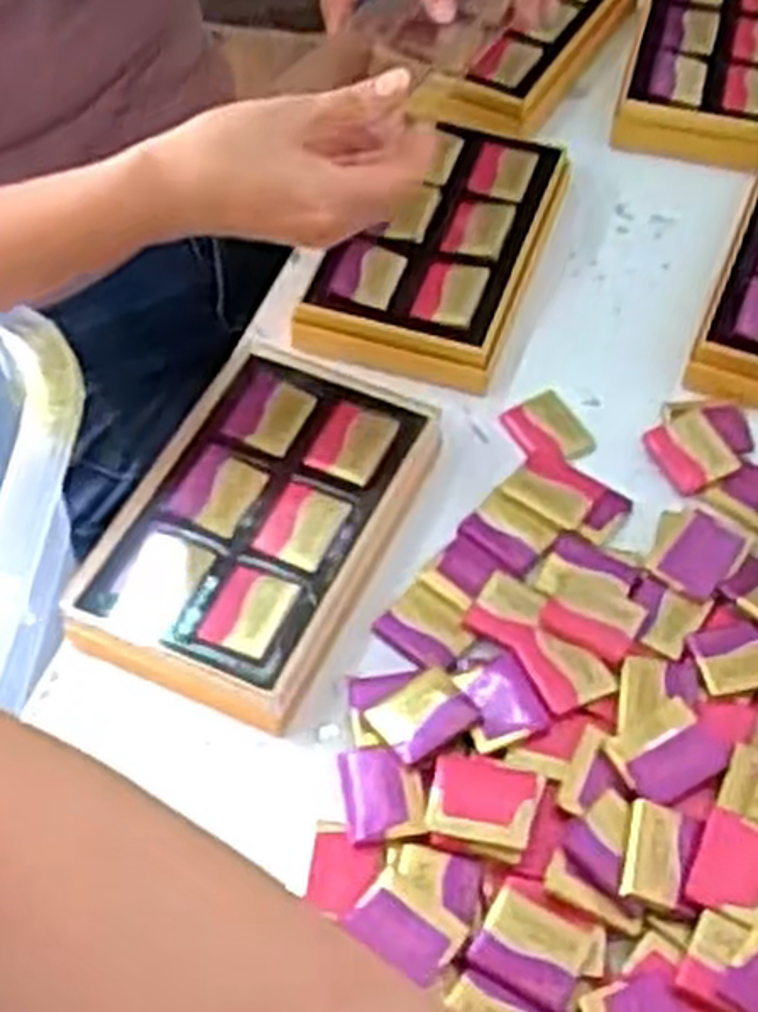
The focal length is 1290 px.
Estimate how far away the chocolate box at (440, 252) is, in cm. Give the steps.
Edges: (479, 131), (381, 371)
Actual size ≈ 13.6 cm
Apparent size = √((479 − 381)² + (371 − 131)²) = 259 px
Depth = focal length × actual size / apparent size = 1290 × 13.6 / 259 = 67.7 cm
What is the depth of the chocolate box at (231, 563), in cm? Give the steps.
Edges: (336, 369), (163, 688)
Actual size ≈ 16.3 cm
Apparent size = √((336 − 163)² + (688 − 369)²) = 363 px
Depth = focal length × actual size / apparent size = 1290 × 16.3 / 363 = 57.9 cm
